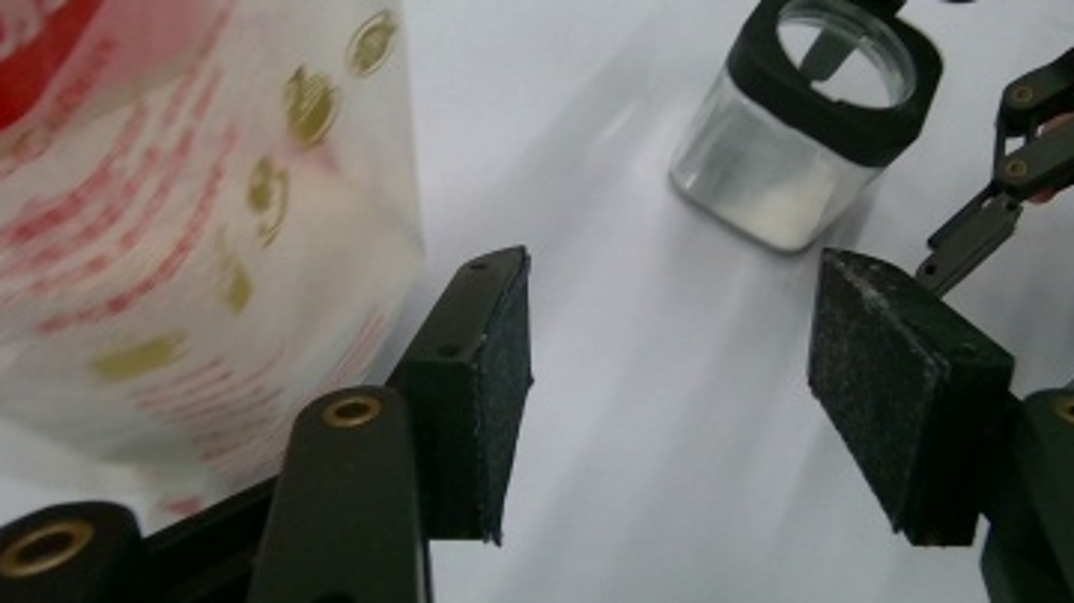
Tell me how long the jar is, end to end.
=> 0.102 m
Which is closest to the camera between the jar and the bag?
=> The bag
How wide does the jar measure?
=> 0.068 m
